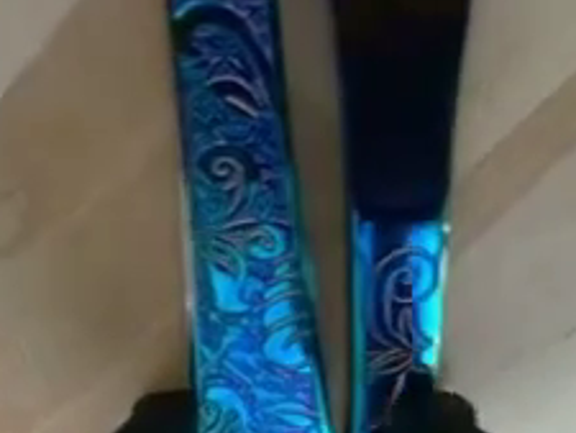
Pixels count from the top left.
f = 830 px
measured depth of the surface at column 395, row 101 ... 7.7 centimetres
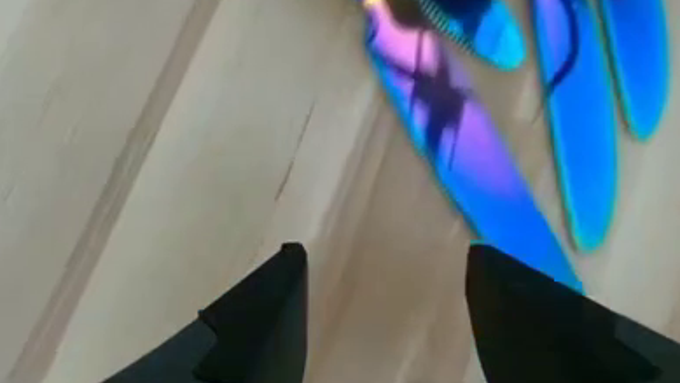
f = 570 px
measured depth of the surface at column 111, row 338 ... 14.3 centimetres
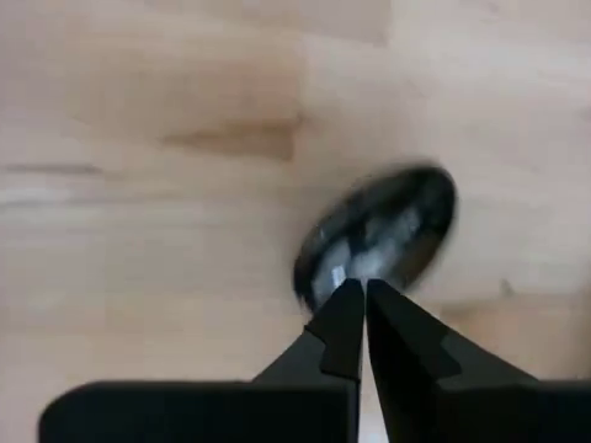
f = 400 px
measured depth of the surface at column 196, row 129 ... 12.0 centimetres
